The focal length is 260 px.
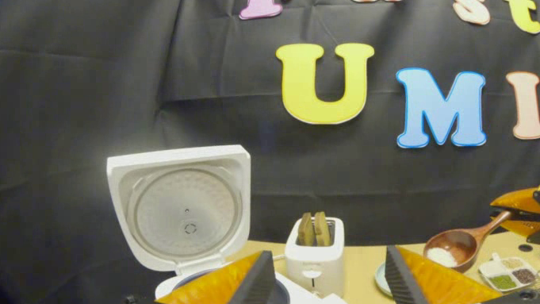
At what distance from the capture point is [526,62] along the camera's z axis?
556 millimetres

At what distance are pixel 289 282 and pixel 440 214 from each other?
2.298ft

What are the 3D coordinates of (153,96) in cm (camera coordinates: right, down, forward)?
(-51.5, -25.9, 99.1)

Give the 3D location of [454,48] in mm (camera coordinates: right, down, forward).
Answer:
(669, -451, 682)

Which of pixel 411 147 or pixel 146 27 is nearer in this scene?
pixel 411 147

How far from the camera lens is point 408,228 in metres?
0.825

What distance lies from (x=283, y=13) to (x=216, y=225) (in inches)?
36.21

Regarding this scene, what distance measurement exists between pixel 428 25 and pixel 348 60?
0.374 meters

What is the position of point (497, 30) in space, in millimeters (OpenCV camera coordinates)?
(884, -572, 591)

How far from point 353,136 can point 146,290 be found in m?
1.142

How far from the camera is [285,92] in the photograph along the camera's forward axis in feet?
2.971

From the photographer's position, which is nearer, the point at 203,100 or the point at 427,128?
the point at 427,128

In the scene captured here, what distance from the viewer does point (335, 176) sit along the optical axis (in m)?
0.890

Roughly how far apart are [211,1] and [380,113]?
0.965 meters

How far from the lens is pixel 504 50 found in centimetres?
59.4

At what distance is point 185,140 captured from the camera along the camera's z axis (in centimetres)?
103.7

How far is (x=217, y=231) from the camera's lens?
49.2cm

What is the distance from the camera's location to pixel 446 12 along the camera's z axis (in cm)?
66.8

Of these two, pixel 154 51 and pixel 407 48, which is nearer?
pixel 407 48

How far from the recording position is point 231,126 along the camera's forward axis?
977 mm

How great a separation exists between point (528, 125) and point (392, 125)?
0.600 metres
